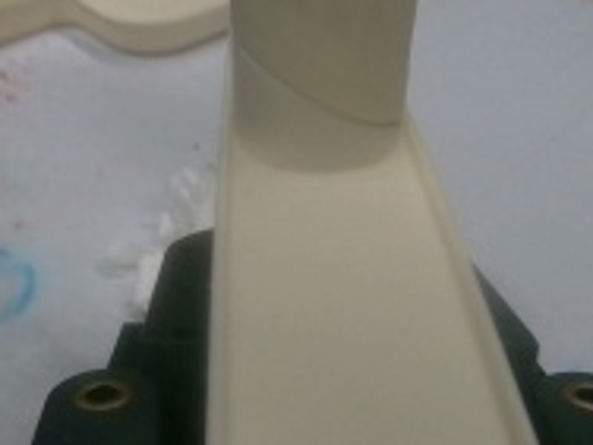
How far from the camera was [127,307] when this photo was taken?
9.20 inches

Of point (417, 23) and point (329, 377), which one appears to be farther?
point (417, 23)

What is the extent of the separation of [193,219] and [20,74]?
0.150 meters

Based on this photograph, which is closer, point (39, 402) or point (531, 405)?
point (531, 405)

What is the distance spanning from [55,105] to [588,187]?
243mm

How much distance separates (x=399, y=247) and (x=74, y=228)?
0.653ft

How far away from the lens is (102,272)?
0.805 feet

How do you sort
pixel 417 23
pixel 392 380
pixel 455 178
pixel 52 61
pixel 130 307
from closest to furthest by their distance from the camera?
pixel 392 380 < pixel 130 307 < pixel 455 178 < pixel 52 61 < pixel 417 23

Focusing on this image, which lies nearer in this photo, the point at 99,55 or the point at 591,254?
the point at 591,254

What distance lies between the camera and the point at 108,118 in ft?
1.054

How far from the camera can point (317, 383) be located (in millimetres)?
74

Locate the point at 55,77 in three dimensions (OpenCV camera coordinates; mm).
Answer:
(-123, -74, 347)

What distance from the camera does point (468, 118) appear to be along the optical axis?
1.090 feet

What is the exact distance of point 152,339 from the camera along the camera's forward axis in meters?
0.084

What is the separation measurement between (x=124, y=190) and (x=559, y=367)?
0.579 feet

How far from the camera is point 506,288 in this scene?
0.249m

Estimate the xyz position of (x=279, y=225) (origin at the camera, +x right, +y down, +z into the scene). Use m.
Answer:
(-0.002, 0.001, 0.094)

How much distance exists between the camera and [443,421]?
7.1cm

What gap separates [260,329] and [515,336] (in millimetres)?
32

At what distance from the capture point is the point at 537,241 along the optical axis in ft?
0.880

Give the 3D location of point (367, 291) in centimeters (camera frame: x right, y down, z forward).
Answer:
(0.9, 0.9, 8.5)

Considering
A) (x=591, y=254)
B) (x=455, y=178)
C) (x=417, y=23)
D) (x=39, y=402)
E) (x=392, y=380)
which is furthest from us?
(x=417, y=23)

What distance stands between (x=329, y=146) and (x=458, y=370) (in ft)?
0.152
